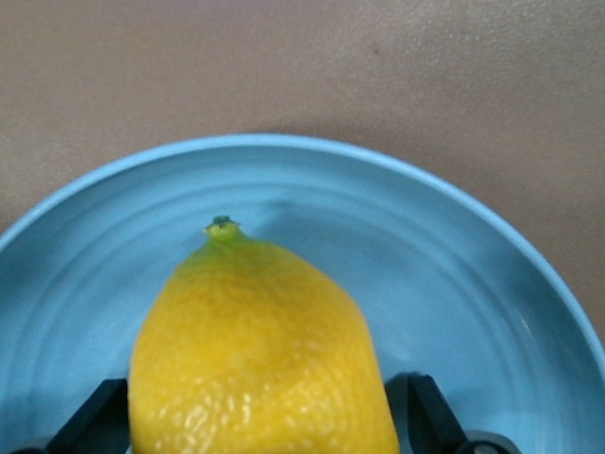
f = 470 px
The straight-line distance between the gripper tips and the lemon located at (258,404) is 3 in.
Relative to the jaws, the side-to-side position of the blue plate located at (465,306) is 2 in to the right.
For the jaws to point directly at the blue plate located at (465,306), the camera frame direction is up.
